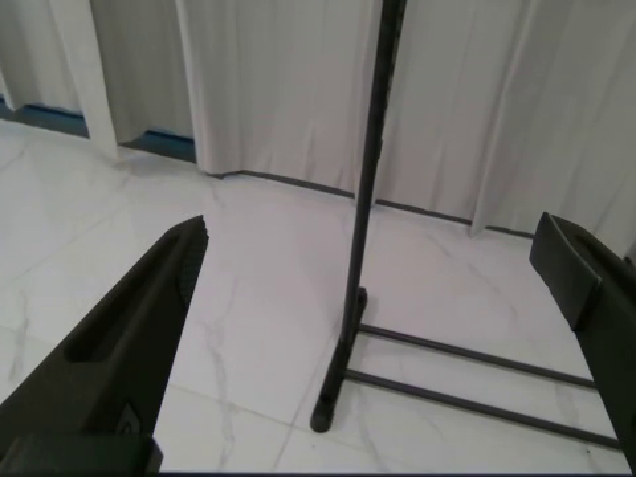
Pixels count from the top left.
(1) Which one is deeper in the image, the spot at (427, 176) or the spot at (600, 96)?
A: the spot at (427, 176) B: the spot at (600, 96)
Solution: A
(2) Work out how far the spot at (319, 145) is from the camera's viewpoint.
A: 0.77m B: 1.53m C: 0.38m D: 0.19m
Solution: B
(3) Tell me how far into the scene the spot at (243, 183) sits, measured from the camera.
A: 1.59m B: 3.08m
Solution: A
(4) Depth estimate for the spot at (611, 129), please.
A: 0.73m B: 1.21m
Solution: B
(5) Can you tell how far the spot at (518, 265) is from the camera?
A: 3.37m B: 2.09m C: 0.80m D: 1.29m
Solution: D
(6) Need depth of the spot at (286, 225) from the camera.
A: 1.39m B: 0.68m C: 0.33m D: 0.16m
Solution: A
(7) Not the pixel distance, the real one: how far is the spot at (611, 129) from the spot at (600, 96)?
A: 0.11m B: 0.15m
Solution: A
